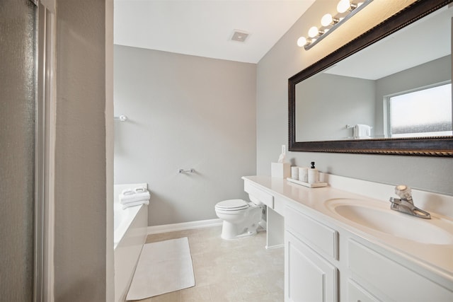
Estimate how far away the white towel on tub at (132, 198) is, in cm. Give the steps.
Opposite edges: (119, 199), (150, 194)
Real size ≈ 36.5 cm
Size in the image = sqrt((150 - 119)^2 + (199 - 194)^2) = 31 px
Focal length ≈ 170 px
Depth = focal length * real size / size in the image = 170 * 36.5 / 31 = 200.2 cm
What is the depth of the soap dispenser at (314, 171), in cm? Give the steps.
Opposite edges: (313, 161), (313, 184)
Real size ≈ 18.6 cm
Size in the image = 184 - 161 = 23 px
Depth = focal length * real size / size in the image = 170 * 18.6 / 23 = 137.5 cm
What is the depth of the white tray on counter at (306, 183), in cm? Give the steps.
Opposite edges: (287, 180), (328, 185)
Real size ≈ 33.1 cm
Size in the image = sqrt((328 - 287)^2 + (185 - 180)^2) = 41 px
Depth = focal length * real size / size in the image = 170 * 33.1 / 41 = 137.2 cm
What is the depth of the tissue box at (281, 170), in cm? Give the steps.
Opposite edges: (270, 170), (290, 170)
Real size ≈ 21.4 cm
Size in the image = 290 - 270 = 20 px
Depth = focal length * real size / size in the image = 170 * 21.4 / 20 = 181.9 cm
